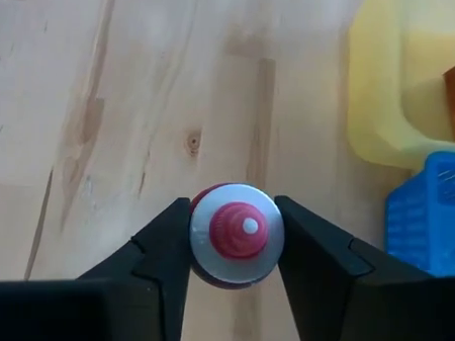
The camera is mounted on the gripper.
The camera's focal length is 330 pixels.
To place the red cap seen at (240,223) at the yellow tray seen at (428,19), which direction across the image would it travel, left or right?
Right.

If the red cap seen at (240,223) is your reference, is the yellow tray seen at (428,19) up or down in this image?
Up.

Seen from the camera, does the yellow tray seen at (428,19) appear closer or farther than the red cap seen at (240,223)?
Farther.

